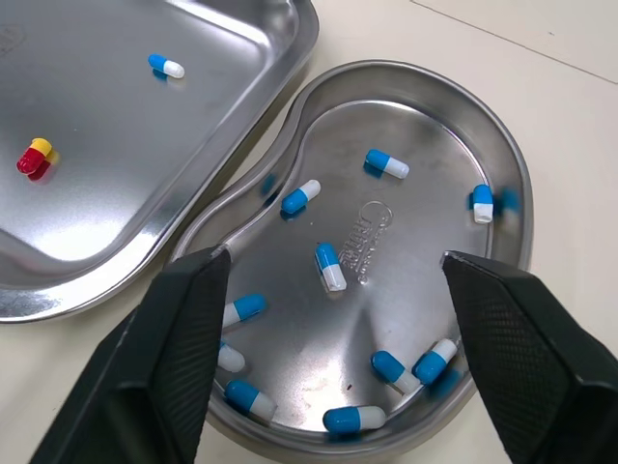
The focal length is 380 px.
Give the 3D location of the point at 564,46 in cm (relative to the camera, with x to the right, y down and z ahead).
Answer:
(17.3, -12.8, 25.2)

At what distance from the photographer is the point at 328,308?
15.6 cm

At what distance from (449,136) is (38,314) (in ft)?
0.638

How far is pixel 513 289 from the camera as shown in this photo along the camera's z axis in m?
0.072

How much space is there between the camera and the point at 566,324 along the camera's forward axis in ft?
0.207

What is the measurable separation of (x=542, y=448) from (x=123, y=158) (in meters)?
0.187

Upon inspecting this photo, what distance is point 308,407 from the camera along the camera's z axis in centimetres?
13.8

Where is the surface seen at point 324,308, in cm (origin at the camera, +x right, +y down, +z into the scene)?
(0.6, 3.0, 15.6)

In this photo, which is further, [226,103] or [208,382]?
[226,103]

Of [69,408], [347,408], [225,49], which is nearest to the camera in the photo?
[69,408]

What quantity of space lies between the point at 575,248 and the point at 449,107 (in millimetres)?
93

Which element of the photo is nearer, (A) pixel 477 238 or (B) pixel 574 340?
(B) pixel 574 340

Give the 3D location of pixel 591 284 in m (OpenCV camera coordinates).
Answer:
(0.130, 0.023, 0.172)

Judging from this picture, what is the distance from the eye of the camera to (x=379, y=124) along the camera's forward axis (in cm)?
19.9

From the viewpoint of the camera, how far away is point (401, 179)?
0.618 ft

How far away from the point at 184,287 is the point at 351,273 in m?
0.102

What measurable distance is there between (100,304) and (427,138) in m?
0.171

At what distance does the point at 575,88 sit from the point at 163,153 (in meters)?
0.250

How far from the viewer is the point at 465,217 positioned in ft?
0.592

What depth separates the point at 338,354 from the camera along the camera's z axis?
0.486 ft

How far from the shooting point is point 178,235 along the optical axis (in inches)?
5.67

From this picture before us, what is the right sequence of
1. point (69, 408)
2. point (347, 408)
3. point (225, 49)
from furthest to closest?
point (225, 49)
point (347, 408)
point (69, 408)

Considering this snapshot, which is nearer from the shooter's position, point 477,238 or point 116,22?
point 477,238
